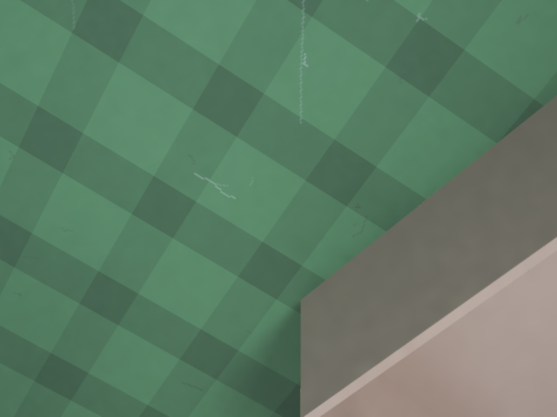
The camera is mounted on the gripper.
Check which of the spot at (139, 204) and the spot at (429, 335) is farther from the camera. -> Of the spot at (139, 204) and the spot at (429, 335), the more remote from the camera is the spot at (139, 204).
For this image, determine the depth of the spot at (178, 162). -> Looking through the camera, the spot at (178, 162) is about 194 millimetres away.
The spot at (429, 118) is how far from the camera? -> Seen from the camera, the spot at (429, 118) lies at a depth of 185 millimetres.
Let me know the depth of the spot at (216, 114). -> The distance between the camera and the spot at (216, 114) comes out to 187 millimetres.
